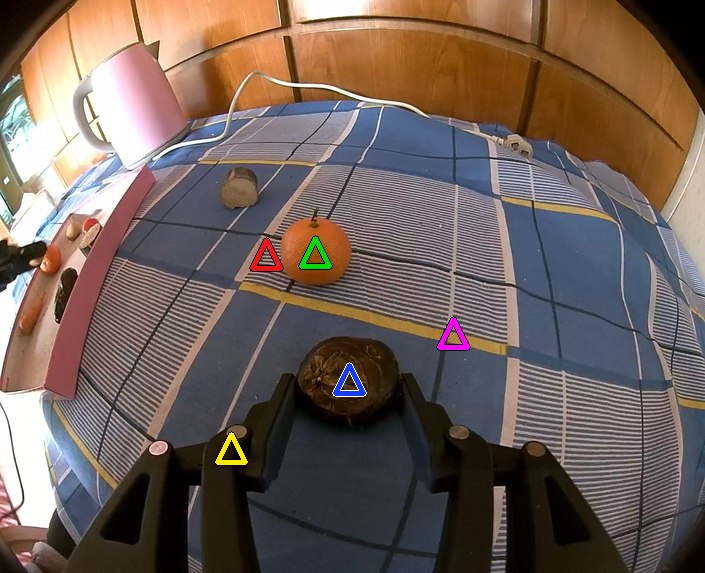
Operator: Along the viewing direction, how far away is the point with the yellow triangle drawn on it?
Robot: 66 millimetres.
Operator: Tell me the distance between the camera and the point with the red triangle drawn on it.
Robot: Close to 177 millimetres.
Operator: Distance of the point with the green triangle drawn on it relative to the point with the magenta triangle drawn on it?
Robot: That's roughly 85 millimetres.
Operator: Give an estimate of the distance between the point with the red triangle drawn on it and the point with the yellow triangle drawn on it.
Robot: Roughly 137 millimetres.
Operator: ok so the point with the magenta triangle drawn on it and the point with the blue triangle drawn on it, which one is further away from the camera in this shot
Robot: Farther: the point with the magenta triangle drawn on it
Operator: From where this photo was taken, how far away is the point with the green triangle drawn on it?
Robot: It's 139 millimetres away.
